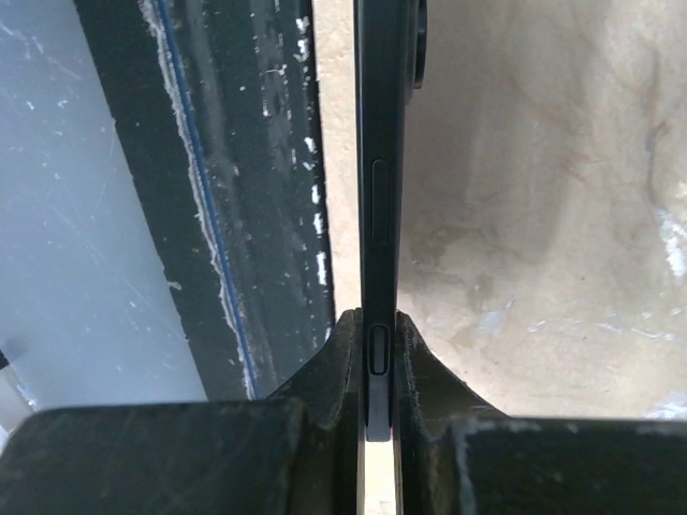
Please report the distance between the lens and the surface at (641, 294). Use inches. About 5 inches
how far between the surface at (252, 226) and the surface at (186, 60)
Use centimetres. About 7 centimetres
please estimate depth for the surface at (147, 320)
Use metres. About 0.33 metres
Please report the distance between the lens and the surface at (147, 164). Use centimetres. About 23 centimetres
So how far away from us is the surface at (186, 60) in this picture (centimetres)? About 18 centimetres
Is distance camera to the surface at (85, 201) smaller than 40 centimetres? Yes
